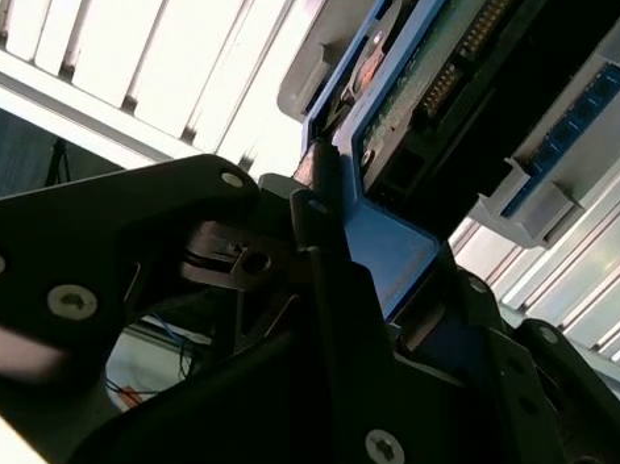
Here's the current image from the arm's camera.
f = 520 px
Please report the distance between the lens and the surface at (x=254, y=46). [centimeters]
30.9
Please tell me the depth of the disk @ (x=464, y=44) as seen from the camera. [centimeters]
11.0
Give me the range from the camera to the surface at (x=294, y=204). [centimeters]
11.4
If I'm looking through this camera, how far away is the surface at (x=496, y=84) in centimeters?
10.9
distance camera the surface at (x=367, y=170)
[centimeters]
13.3
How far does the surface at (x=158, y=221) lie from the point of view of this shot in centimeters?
9.2
